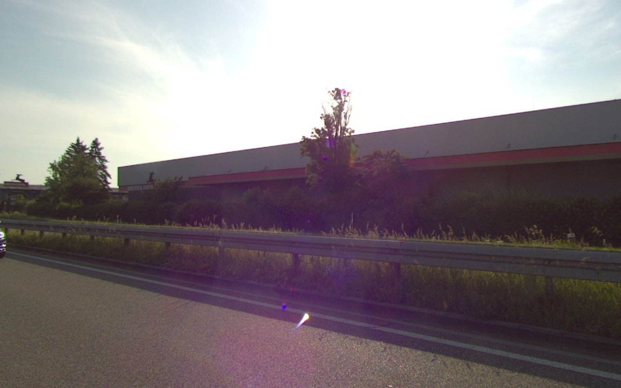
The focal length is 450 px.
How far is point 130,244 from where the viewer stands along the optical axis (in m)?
11.3

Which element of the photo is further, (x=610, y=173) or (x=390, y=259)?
(x=610, y=173)

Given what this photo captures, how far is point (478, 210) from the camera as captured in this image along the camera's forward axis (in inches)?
1092

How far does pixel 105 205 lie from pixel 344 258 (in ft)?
210

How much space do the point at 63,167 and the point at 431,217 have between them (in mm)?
68176

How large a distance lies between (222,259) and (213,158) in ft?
180

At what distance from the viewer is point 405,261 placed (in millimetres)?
6111

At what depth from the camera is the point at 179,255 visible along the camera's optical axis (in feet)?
31.7

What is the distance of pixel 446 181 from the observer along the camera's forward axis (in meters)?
40.5

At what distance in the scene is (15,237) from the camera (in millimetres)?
16529

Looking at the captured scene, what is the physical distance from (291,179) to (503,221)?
24.1 m

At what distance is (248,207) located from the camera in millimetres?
41906

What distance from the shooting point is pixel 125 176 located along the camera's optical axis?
7895 centimetres

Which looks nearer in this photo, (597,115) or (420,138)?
(597,115)

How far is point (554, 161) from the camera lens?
99.4ft

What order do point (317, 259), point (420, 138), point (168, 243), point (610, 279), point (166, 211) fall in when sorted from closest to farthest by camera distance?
1. point (610, 279)
2. point (317, 259)
3. point (168, 243)
4. point (420, 138)
5. point (166, 211)

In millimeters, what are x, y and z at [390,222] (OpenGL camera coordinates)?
(5701, -2011, -31825)

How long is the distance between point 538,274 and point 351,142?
34.3m

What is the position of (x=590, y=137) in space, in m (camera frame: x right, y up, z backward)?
(20.34, 3.99, -32.49)

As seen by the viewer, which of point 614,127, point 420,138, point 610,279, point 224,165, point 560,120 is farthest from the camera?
point 224,165

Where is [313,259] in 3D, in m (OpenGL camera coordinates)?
(0.05, -1.12, -7.80)

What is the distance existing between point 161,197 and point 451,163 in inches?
1434

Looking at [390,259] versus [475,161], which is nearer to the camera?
[390,259]
